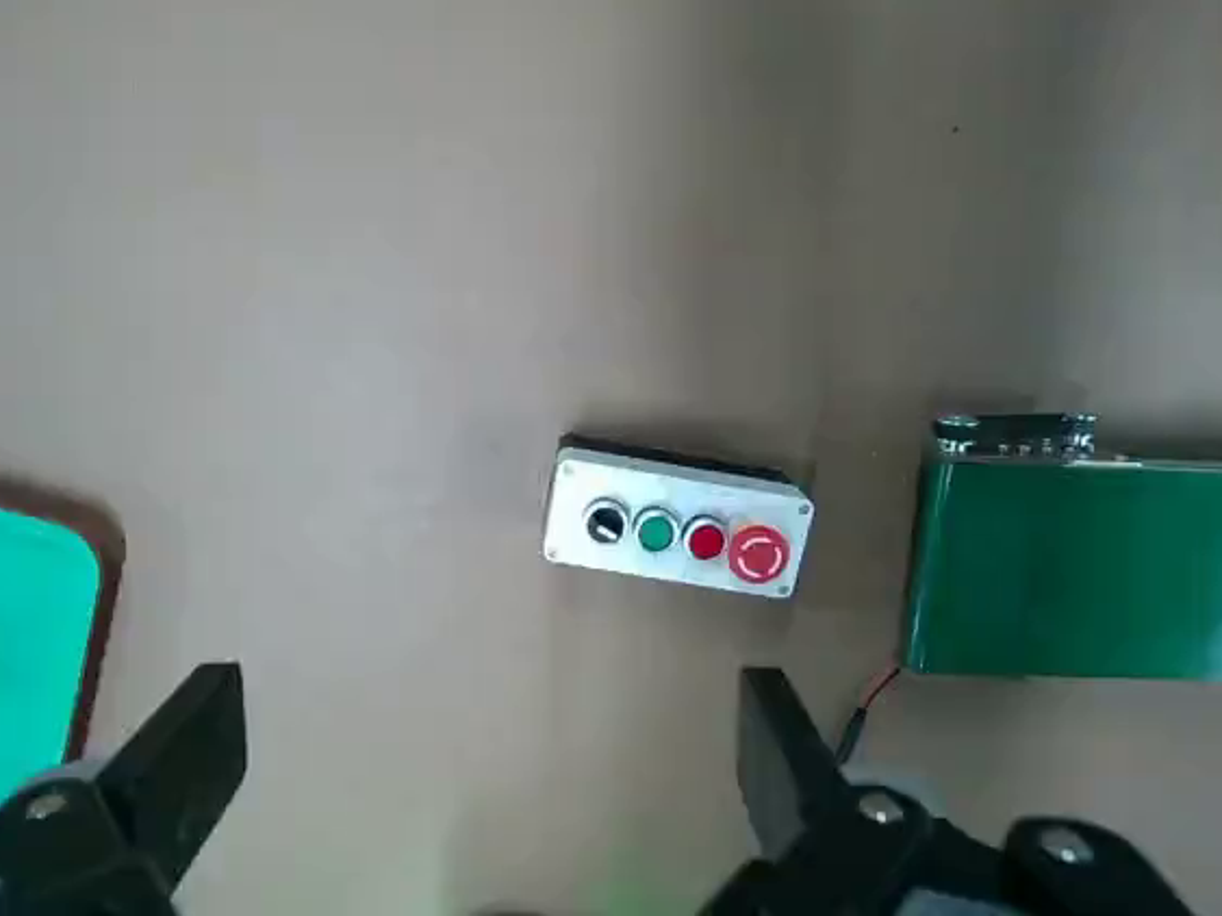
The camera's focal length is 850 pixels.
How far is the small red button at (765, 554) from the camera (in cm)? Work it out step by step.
Real size ≈ 3.8 cm
Edge pixels: (730, 554), (788, 554)
Size in the image = 788 − 730 = 58 px
Depth = focal length × real size / size in the image = 850 × 3.8 / 58 = 55.7 cm
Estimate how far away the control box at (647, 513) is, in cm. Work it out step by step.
Real size ≈ 17.1 cm
Edge pixels: (550, 497), (805, 539)
Size in the image = √((805 − 550)² + (539 − 497)²) = 258 px
Depth = focal length × real size / size in the image = 850 × 17.1 / 258 = 56.3 cm
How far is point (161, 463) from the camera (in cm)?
61.4
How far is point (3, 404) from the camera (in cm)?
60.4
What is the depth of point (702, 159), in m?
0.567
